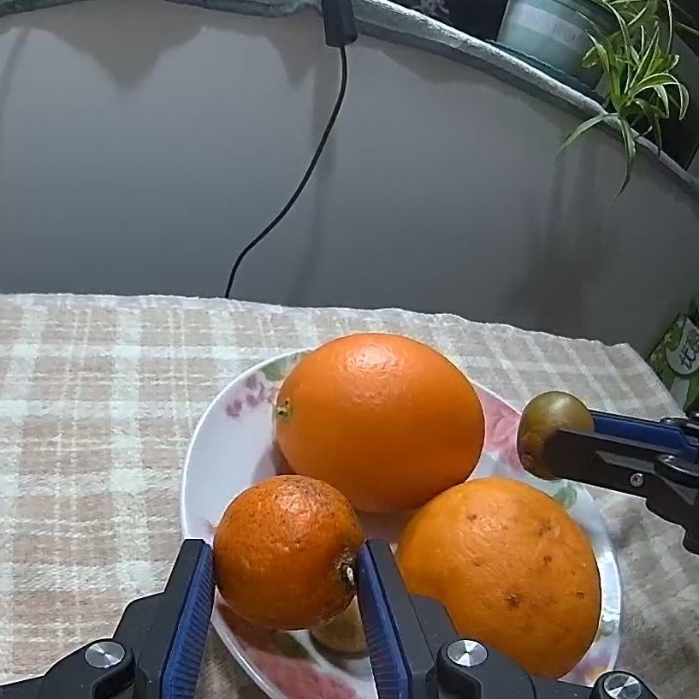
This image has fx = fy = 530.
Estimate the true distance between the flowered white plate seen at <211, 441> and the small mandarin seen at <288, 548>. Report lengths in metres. I'd say 0.072 metres.
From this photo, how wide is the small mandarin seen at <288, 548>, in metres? Approximately 0.033 metres.
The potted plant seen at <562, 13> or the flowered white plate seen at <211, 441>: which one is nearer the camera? The flowered white plate is the nearer one.
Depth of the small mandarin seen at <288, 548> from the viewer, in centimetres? Roughly 11.1 centimetres.
